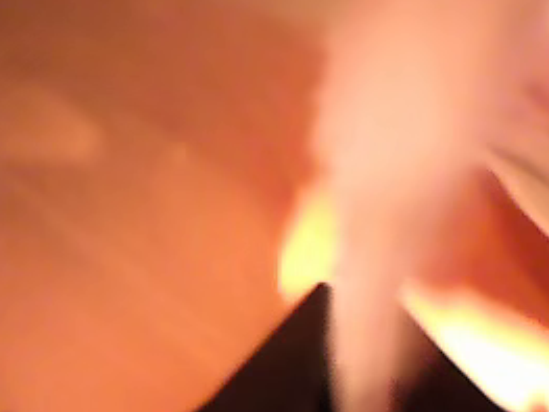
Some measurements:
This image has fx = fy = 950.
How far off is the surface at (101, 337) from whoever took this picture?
274 mm
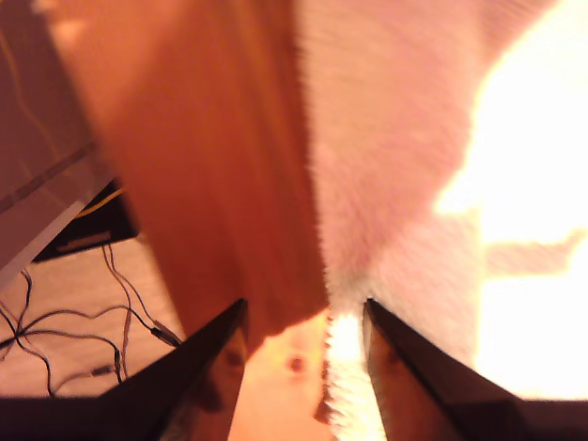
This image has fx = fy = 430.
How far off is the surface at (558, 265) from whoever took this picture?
133 mm
